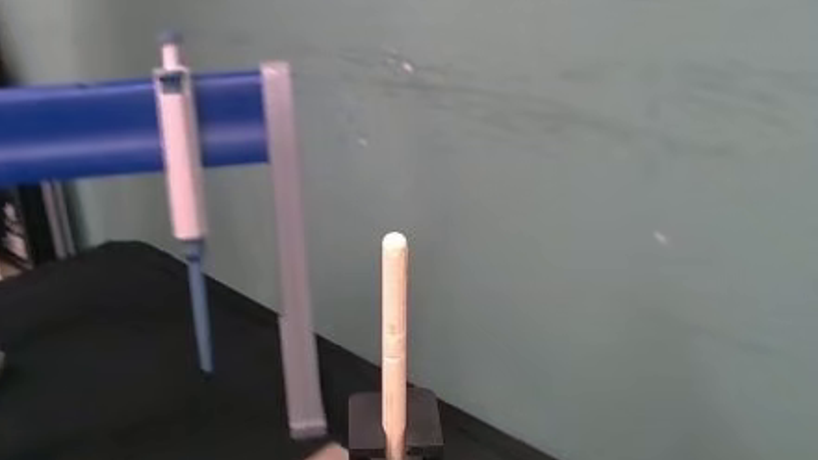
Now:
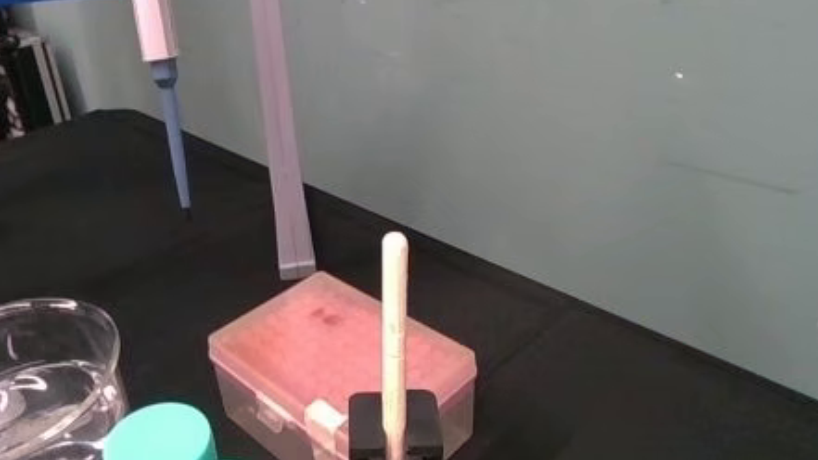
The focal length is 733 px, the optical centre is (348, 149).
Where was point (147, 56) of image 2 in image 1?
[179, 232]
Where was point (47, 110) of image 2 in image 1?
[46, 222]
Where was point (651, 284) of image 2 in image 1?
[640, 429]
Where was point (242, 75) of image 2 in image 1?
[243, 199]
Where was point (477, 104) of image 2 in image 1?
[472, 246]
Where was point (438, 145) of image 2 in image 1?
[434, 281]
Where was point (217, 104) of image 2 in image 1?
[218, 224]
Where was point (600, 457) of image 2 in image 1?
out of view
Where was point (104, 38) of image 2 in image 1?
hidden
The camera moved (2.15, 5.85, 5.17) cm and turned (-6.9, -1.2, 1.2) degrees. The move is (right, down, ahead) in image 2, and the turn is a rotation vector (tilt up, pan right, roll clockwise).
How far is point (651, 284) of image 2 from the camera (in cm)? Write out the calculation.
Same point in image 1: (640, 429)
Lens distortion: small
Without the rotation = (640, 429) rotated by (6.9, 1.2, -1.2) degrees = (652, 328)
Parallax in y = 328 - 284 = 44 px
Pixels from centre = 328 - 149 = 179 px
Depth = (focal length * move down - pixels from centre * move ahead) / parallax = (733 * 5.85 - 179 * 5.17) / 44 = (4288.05 - 925.43) / 44 = 3362.62 / 44 = 76.4 cm
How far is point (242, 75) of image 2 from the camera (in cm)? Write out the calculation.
Same point in image 1: (243, 199)
Lens distortion: small
Without the rotation = (243, 199) rotated by (6.9, 1.2, -1.2) degrees = (259, 113)
Parallax in y = 113 - 75 = 38 px
Pixels from centre = 113 - 149 = -36 px
Depth = (focal length * move down - pixels from centre * move ahead) / parallax = (733 * 5.85 - (-36) * 5.17) / 38 = (4288.05 - (-186.12)) / 38 = 4474.17 / 38 = 117.7 cm
